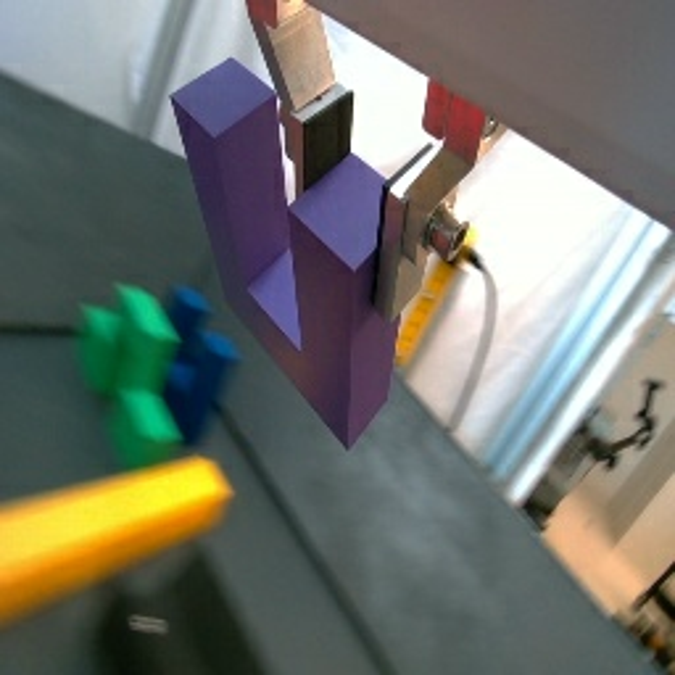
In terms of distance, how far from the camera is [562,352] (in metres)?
0.521

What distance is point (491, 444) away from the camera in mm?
577

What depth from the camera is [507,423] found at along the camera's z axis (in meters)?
0.566

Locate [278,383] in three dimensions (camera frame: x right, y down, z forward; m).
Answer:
(-0.070, 0.044, 0.565)

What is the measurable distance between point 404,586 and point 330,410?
334 millimetres

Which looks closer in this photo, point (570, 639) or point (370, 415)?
point (370, 415)

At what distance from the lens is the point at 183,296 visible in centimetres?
48.0

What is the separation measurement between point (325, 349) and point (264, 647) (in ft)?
0.962

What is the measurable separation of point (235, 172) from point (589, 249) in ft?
1.685

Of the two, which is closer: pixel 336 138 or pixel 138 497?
pixel 336 138

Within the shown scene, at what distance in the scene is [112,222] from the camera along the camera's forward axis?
52.7cm

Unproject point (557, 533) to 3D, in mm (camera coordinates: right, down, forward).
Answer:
(1370, 873, 2458)

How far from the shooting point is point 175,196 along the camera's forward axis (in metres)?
0.610

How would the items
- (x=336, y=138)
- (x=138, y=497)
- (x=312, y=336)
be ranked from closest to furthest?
(x=336, y=138) < (x=312, y=336) < (x=138, y=497)

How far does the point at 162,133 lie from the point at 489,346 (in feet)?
2.718

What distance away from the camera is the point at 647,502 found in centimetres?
265.9

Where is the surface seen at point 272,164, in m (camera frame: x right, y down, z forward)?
(-0.024, -0.056, 0.177)

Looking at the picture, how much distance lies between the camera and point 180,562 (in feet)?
1.229

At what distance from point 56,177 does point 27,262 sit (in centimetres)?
8.1

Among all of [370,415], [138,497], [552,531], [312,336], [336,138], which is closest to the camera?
[336,138]

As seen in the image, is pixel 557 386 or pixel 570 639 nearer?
pixel 570 639

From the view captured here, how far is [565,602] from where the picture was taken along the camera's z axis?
1.446ft

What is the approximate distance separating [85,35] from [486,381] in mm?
950
